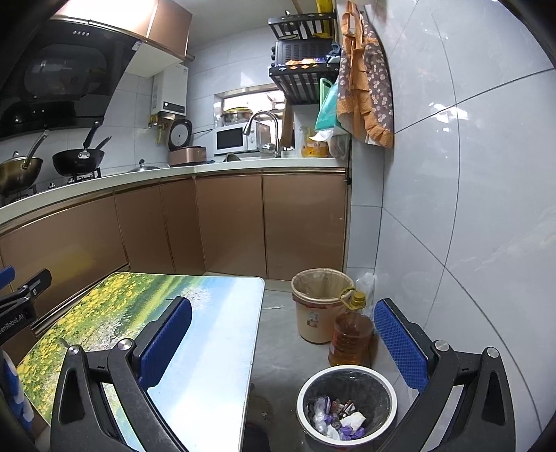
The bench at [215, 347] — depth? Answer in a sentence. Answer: Relative to the camera, the bench at [215, 347] sits at a depth of 35.0 cm.
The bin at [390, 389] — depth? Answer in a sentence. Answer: Relative to the camera, the bin at [390, 389] sits at a depth of 39.1 cm.
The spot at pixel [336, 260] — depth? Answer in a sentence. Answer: Relative to the camera, the spot at pixel [336, 260] sits at a depth of 119.3 cm.
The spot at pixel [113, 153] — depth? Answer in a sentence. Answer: Relative to the camera, the spot at pixel [113, 153] sits at a depth of 105.3 cm.
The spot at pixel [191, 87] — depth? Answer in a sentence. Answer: Relative to the camera, the spot at pixel [191, 87] sits at a depth of 154.2 cm.
